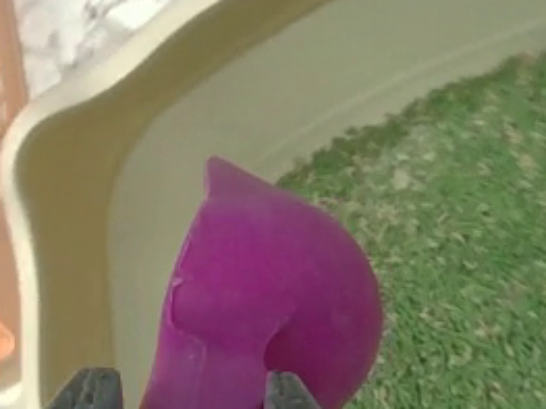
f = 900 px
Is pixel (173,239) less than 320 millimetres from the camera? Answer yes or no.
No
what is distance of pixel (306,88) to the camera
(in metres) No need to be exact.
0.41 metres, roughly.
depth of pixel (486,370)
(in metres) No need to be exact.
Its depth is about 0.37 metres.
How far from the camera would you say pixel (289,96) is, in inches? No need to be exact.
Maybe 16 inches.
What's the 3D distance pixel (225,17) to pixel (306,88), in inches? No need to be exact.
Looks like 4 inches.
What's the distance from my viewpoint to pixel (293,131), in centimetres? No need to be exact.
About 44 centimetres from the camera.
